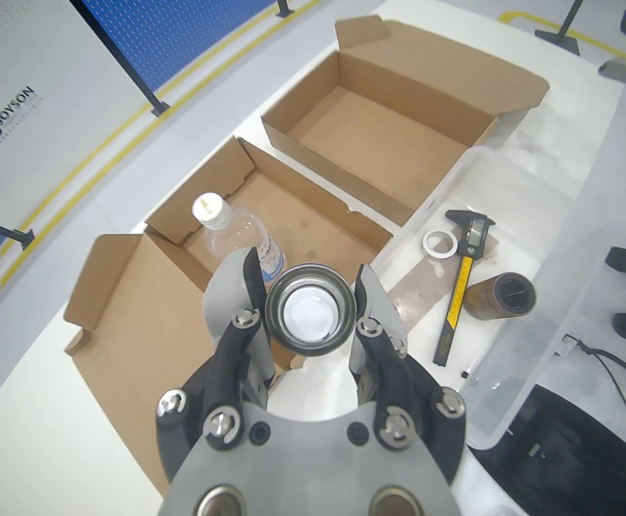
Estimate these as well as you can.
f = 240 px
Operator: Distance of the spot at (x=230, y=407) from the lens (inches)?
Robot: Somewhere near 2.5 inches.
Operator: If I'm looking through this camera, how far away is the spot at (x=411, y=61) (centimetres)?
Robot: Roughly 41.8 centimetres from the viewpoint.
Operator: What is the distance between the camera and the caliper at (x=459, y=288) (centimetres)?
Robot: Close to 32.4 centimetres.
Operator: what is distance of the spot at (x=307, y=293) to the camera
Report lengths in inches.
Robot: It's 4.5 inches away.
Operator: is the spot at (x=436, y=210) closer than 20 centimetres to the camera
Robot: no
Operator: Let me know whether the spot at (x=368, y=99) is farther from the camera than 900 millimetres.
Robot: no
